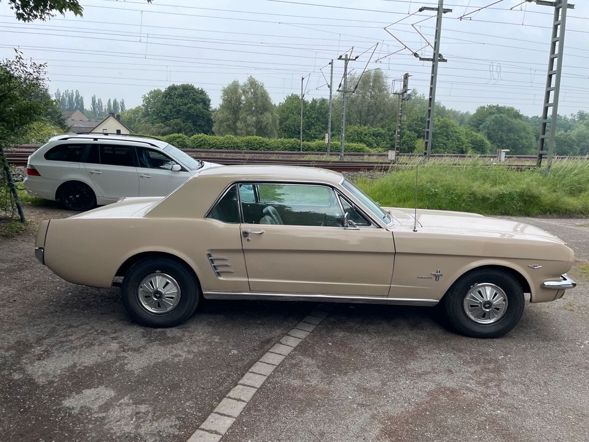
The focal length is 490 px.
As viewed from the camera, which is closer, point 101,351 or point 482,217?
point 101,351

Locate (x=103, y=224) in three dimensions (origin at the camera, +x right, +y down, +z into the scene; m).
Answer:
(-1.80, 0.03, 4.57)

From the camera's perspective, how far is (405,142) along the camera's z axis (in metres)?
60.0

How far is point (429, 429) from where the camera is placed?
3.19 metres

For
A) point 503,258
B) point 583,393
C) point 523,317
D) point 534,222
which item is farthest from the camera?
point 534,222

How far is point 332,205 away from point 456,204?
849cm

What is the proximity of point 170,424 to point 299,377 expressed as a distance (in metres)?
1.06

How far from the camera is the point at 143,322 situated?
4.62 meters

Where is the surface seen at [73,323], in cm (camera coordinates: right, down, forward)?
(-217, 100, 476)

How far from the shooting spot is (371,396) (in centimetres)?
359

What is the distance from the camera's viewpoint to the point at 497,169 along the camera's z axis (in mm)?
14352

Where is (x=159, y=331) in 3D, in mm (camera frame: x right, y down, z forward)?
(-1274, 1042, 4598)

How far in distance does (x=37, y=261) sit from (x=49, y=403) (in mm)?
3915

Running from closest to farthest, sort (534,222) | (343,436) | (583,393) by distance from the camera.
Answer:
(343,436) < (583,393) < (534,222)

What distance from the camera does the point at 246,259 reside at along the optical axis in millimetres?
4508

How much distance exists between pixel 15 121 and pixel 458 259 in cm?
722

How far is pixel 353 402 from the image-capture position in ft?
11.5

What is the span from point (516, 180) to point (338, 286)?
10787 mm

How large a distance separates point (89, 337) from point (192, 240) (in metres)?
1.28

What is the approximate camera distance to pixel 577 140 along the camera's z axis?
2361 centimetres

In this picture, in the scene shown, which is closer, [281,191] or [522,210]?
[281,191]

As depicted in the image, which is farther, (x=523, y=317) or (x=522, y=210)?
(x=522, y=210)

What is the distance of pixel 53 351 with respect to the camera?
13.6 ft
